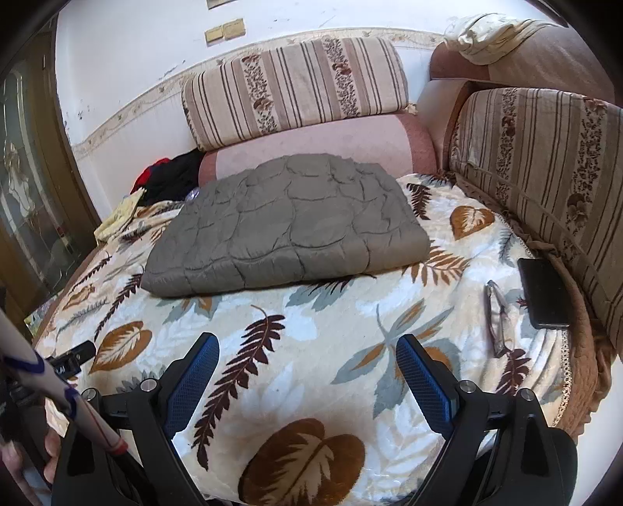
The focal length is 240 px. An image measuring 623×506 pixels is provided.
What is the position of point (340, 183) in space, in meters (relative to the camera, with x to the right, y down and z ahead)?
(0.063, -0.166, 0.448)

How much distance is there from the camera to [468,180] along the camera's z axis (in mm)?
543

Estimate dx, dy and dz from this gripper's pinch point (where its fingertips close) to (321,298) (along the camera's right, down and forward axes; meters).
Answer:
(0.020, 0.009, 0.233)

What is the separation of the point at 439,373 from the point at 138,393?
0.118m

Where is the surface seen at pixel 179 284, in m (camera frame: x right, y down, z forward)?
(-0.225, 0.028, 0.377)

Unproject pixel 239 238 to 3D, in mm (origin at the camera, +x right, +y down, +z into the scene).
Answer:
(-108, -47, 369)

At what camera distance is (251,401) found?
0.788ft

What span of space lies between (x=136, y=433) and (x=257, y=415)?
214 millimetres

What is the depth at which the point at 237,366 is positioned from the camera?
0.282 m

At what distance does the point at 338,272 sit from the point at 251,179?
0.288 m

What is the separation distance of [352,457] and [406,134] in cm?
80.9

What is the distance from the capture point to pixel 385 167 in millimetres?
663

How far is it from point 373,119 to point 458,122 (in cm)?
28.4

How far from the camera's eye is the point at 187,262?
37.8 centimetres

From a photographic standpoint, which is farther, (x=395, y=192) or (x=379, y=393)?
(x=395, y=192)

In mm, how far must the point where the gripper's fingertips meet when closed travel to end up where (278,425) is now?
160

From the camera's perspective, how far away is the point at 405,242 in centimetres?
33.9

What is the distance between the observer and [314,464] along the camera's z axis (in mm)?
179

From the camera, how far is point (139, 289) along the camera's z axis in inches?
17.83

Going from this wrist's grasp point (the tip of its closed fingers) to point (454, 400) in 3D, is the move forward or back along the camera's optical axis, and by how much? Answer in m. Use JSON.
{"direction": "back", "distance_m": 0.066}

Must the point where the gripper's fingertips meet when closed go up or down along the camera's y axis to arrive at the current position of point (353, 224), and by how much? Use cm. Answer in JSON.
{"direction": "up", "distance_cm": 10.6}

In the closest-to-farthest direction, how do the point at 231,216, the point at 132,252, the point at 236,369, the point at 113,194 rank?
the point at 236,369
the point at 231,216
the point at 132,252
the point at 113,194

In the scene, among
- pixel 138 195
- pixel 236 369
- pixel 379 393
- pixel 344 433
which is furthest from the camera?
pixel 138 195

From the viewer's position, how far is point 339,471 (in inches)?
6.67

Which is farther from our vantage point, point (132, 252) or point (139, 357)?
point (132, 252)

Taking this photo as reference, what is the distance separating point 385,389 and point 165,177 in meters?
1.034
